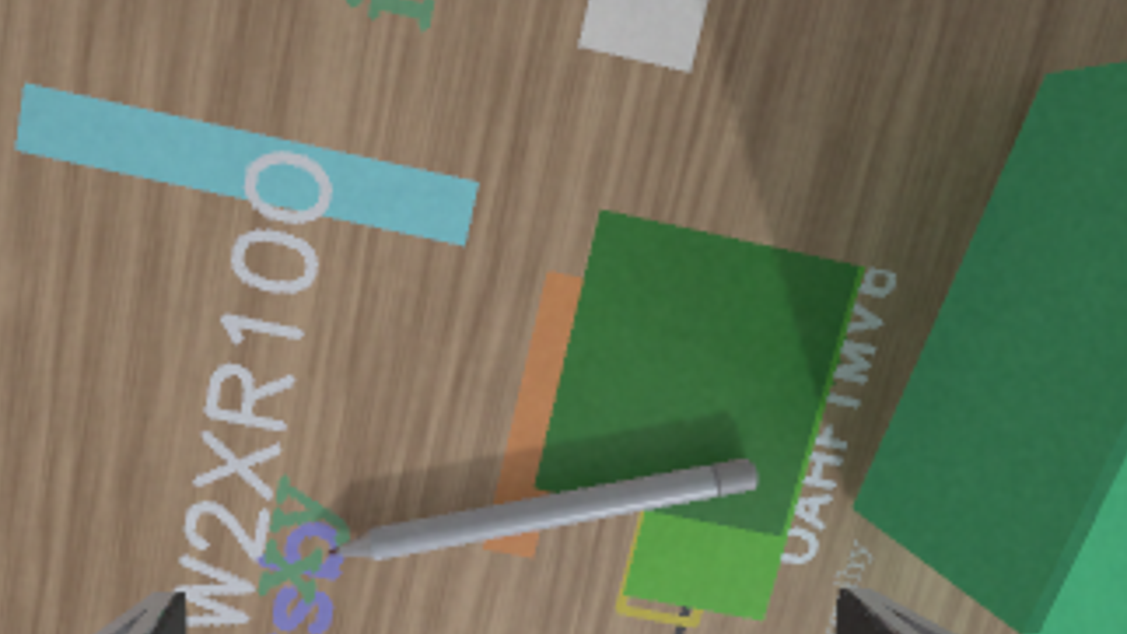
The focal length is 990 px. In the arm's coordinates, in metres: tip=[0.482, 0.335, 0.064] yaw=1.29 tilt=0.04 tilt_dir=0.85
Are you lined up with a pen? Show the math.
Pen: at (551, 509)
Where the gripper would land: (474, 468)
Error right in the image ≈ 0.017 m
Error up in the image ≈ -0.008 m
Image right, in the arm's axes = (cos(yaw), sin(yaw)) = (cos(1.29), sin(1.29)) = (0.277, 0.961)
Image up, in the arm's axes = (-sin(yaw), cos(yaw)) = (-0.961, 0.277)
Move = error right × image right + error up × image up = 0.017 × (0.277, 0.961) + (-0.008) × (-0.961, 0.277) = (0.012, 0.014) m
Target = tip + move = (0.482, 0.335) + (0.012, 0.014) = (0.494, 0.349) m
Distance to move = √(0.012² + 0.014²) = 0.018 m
Lined up (within 0.02 m)? 0.018 < 0.02, so yes
